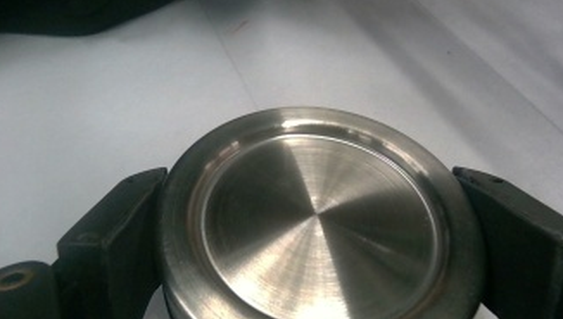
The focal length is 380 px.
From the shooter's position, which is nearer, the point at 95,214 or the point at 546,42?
the point at 95,214

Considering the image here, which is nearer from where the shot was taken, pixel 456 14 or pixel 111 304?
pixel 111 304

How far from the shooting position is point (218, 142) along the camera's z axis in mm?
86

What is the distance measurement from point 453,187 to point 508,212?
0.038 feet

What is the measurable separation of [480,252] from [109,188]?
4.30 inches

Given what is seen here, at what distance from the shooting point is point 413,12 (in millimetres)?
174

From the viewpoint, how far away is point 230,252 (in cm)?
7.1

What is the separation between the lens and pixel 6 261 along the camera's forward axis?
110 mm

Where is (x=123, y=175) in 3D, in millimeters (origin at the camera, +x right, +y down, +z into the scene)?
(-54, 5, 127)

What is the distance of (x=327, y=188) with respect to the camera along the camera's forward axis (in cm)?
8.0

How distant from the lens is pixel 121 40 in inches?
6.61

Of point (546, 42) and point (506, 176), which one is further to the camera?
point (546, 42)

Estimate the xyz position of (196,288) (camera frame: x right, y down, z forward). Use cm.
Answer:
(-1.5, 2.3, 6.6)

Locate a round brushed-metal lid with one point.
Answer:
(320, 238)

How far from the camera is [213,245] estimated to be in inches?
2.84

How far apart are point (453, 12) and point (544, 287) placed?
14.4cm

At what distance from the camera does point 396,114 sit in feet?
0.457
